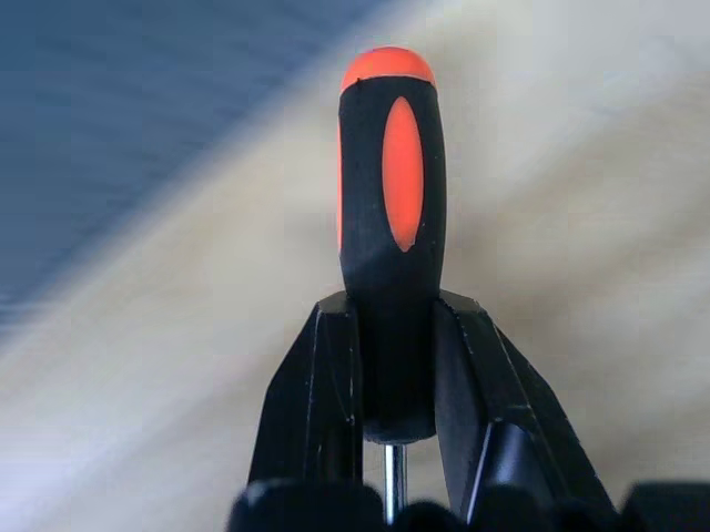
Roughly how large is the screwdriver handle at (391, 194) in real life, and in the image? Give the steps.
Actual size ≈ 8.3 cm
Edge pixels: (391, 48), (391, 442)
Size in the image = 442 - 48 = 394 px
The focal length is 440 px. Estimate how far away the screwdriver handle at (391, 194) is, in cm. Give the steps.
Distance from the camera = focal length · actual size / size in the image = 440 · 8.3 / 394 = 9.3 cm
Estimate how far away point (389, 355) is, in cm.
8.8
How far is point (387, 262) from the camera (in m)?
0.087
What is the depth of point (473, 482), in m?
0.068
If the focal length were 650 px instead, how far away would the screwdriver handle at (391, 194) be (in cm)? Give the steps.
Distance from the camera = focal length · actual size / size in the image = 650 · 8.3 / 394 = 13.7 cm
